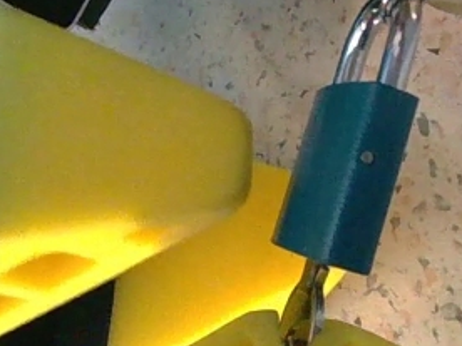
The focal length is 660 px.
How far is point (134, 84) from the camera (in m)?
0.084
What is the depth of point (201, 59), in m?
0.200
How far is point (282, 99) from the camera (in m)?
0.172
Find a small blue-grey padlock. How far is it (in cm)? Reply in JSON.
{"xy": [345, 174], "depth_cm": 8.1}
